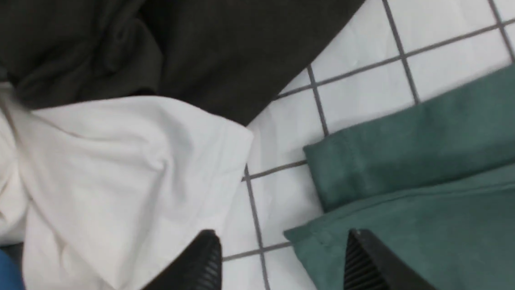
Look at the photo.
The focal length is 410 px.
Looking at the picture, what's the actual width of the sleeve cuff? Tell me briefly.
The estimated width of the sleeve cuff is 2.2 centimeters.
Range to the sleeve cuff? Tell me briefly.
Looking through the camera, the sleeve cuff is about 20.6 centimeters away.
